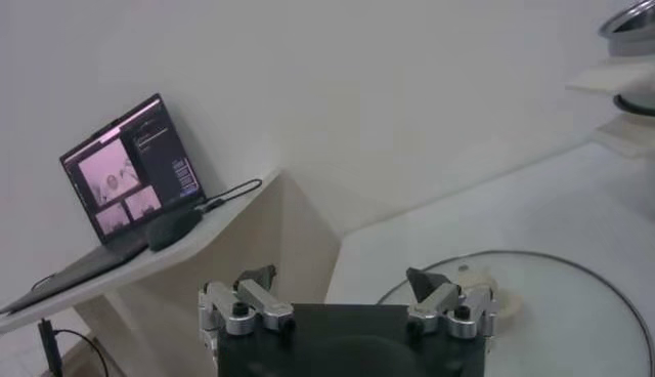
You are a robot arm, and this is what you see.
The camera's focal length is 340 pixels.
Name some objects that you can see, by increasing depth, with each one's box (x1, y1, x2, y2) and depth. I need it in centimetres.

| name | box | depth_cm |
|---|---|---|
| black cable | [613, 94, 655, 117] | 32.1 |
| round glass lid | [379, 251, 653, 377] | 32.8 |
| black computer mouse | [146, 209, 203, 251] | 49.2 |
| black cable | [202, 178, 263, 213] | 60.2 |
| black laptop | [0, 94, 205, 312] | 77.0 |

